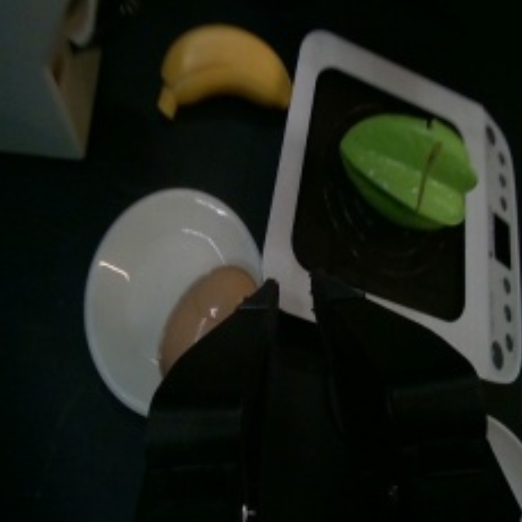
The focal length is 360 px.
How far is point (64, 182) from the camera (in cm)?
20.8
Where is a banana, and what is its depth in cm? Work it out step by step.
Position in the image: (212, 60)
Edge pixels: (161, 73), (281, 64)
Span in pixels = √((281 − 161)² + (73 − 64)²) = 120 px
Actual span ≈ 7.7 cm
Distance = focal length × actual span / span in pixels = 360 × 7.7 / 120 = 23.1 cm
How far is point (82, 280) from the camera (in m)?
0.199
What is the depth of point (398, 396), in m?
0.071
